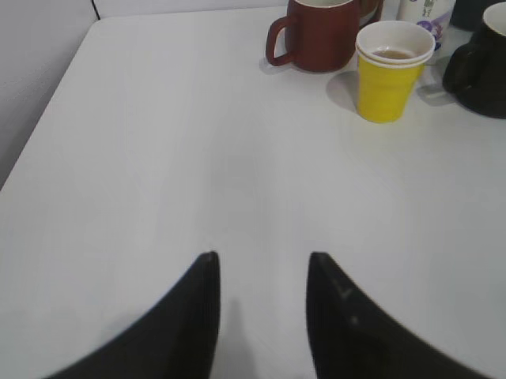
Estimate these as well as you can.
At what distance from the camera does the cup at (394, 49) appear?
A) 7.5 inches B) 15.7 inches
B
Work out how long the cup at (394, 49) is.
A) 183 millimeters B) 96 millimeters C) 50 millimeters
B
